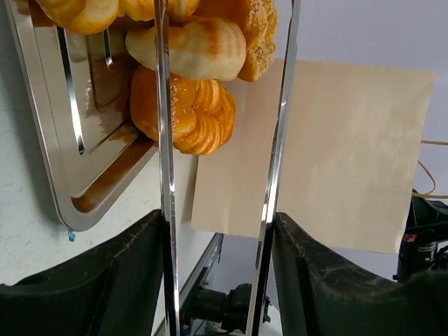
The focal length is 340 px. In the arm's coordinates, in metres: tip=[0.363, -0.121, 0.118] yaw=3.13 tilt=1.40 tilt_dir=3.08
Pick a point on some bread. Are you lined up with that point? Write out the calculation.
Bread: at (207, 49)
Going straight down, the gripper lands at: (4, 184)
Offset right in the image ≈ 0.139 m
Offset up in the image ≈ -0.009 m, ignoring height (the point only appears above the landing spot because of the viewpoint)
Image right, in the arm's axes = (cos(yaw), sin(yaw)) = (cos(3.13), sin(3.13)) = (-1.000, 0.012)
Image up, in the arm's axes = (-sin(yaw), cos(yaw)) = (-0.012, -1.000)
Move = offset right · image right + offset up · image up = 0.139 · (-1.000, 0.012) + (-0.009) · (-0.012, -1.000) = (-0.139, 0.011) m
Target = tip + move = (0.363, -0.121) + (-0.139, 0.011) = (0.224, -0.110) m
Length of the move = √((-0.139)² + 0.011²) = 0.139 m
Lined up (within 0.02 m)? 0.139 ≥ 0.02, so no
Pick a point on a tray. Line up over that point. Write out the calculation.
Tray: at (77, 75)
Going straight down, the gripper lands at: (4, 184)
Offset right in the image ≈ 0.076 m
Offset up in the image ≈ 0.007 m
Image right, in the arm's axes = (cos(yaw), sin(yaw)) = (cos(3.13), sin(3.13)) = (-1.000, 0.012)
Image up, in the arm's axes = (-sin(yaw), cos(yaw)) = (-0.012, -1.000)
Move = offset right · image right + offset up · image up = 0.076 · (-1.000, 0.012) + 0.007 · (-0.012, -1.000) = (-0.076, -0.006) m
Target = tip + move = (0.363, -0.121) + (-0.076, -0.006) = (0.287, -0.127) m
Length of the move = √((-0.076)² + (-0.006)²) = 0.076 m
Lined up before moving (within 0.02 m)? 0.076 ≥ 0.02, so no
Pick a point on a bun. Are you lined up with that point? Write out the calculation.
Bun: at (250, 5)
Going straight down, the gripper lands at: (4, 184)
Offset right in the image ≈ 0.258 m
Offset up in the image ≈ -0.035 m, ignoring height (the point only appears above the landing spot because of the viewpoint)
Image right, in the arm's axes = (cos(yaw), sin(yaw)) = (cos(3.13), sin(3.13)) = (-1.000, 0.012)
Image up, in the arm's axes = (-sin(yaw), cos(yaw)) = (-0.012, -1.000)
Move = offset right · image right + offset up · image up = 0.258 · (-1.000, 0.012) + (-0.035) · (-0.012, -1.000) = (-0.258, 0.038) m
Target = tip + move = (0.363, -0.121) + (-0.258, 0.038) = (0.105, -0.083) m
Length of the move = √((-0.258)² + 0.038²) = 0.261 m
Lined up (within 0.02 m)? 0.261 ≥ 0.02, so no
